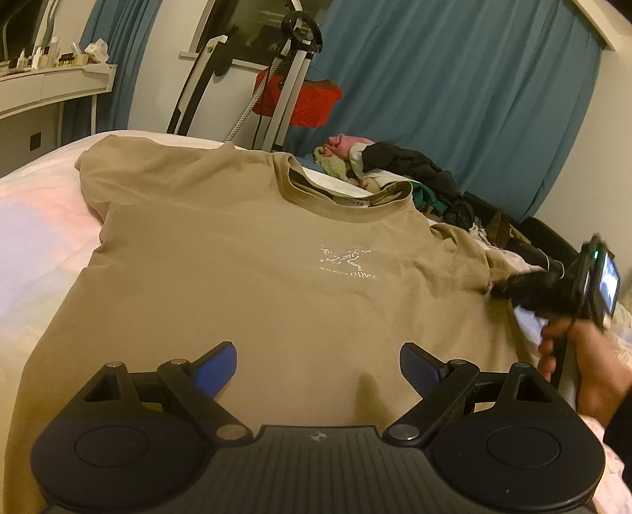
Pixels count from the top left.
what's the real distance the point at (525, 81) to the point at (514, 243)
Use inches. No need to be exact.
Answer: 43 inches
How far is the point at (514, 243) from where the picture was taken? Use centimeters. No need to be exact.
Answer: 105 centimeters
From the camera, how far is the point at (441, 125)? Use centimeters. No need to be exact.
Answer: 133 centimeters
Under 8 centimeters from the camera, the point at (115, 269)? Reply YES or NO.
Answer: NO
